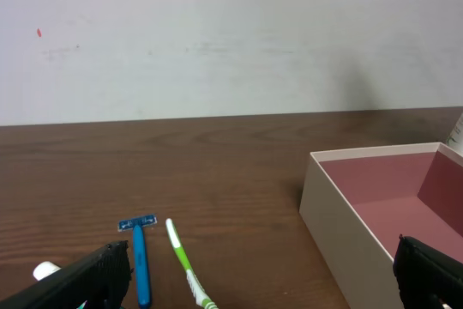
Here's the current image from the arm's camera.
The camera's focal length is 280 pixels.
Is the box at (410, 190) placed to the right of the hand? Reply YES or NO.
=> YES.
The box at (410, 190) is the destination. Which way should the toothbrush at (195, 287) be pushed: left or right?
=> Right.
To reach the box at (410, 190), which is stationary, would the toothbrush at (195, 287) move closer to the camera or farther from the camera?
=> Farther.
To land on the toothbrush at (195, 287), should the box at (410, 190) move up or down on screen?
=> Down.
